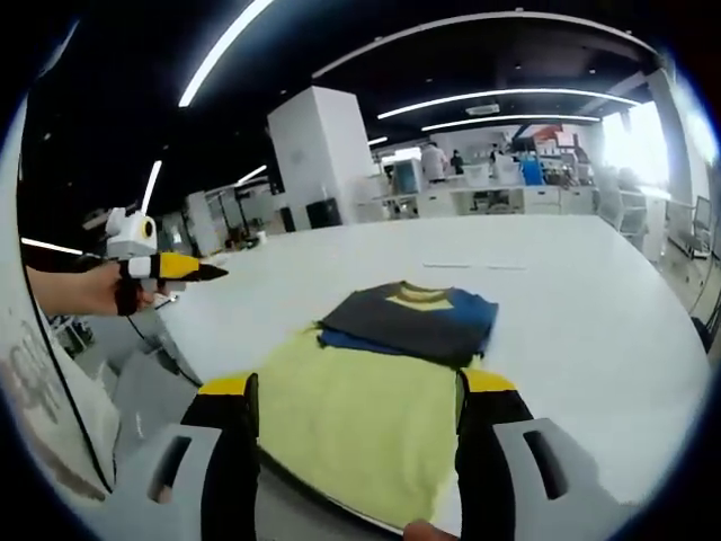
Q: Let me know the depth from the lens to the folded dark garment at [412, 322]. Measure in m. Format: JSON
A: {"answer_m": 0.41}
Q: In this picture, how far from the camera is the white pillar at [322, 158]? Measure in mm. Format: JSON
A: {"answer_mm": 2944}
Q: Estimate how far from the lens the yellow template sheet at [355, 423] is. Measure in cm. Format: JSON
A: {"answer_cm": 25}
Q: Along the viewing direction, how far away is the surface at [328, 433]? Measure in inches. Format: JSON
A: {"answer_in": 10}
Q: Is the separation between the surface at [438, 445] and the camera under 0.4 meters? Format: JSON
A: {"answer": true}
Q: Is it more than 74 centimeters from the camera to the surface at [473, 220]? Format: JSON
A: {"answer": true}
